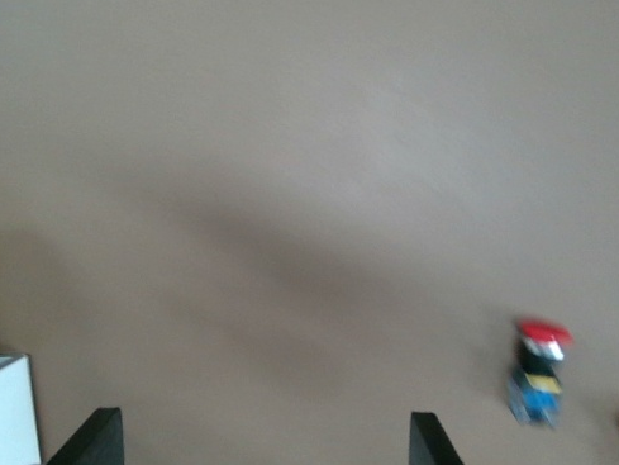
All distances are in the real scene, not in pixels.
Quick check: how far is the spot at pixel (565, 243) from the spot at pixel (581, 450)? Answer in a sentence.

A straight line from the spot at pixel (565, 243) to the spot at pixel (581, 450) would be 7.2 inches long.

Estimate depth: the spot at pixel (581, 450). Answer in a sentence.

The spot at pixel (581, 450) sits 16.5 inches from the camera.

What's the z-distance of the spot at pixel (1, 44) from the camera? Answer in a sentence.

The distance from the camera to the spot at pixel (1, 44) is 16.6 inches.

